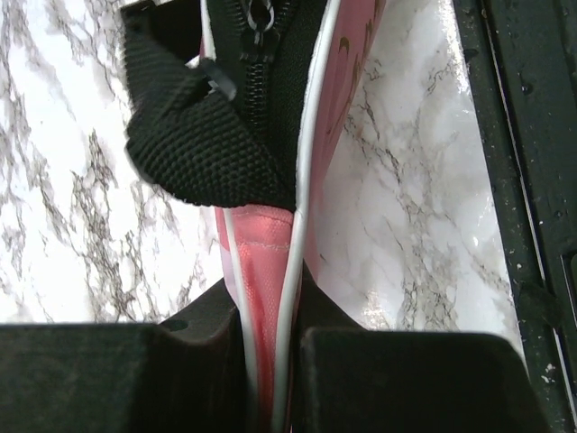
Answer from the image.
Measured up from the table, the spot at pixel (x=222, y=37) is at 23.5 centimetres.
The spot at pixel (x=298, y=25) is 22.8 centimetres above the table.
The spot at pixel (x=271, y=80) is 23.3 centimetres above the table.
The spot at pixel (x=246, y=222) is 23.8 centimetres above the table.
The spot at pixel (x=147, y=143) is 25.2 centimetres above the table.
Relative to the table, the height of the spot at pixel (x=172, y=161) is 25.1 centimetres.
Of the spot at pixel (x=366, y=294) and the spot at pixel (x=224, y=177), the spot at pixel (x=366, y=294) is lower.
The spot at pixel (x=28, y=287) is 0.0 centimetres above the table.
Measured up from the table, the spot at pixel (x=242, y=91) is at 23.7 centimetres.
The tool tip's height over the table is 17.0 centimetres.
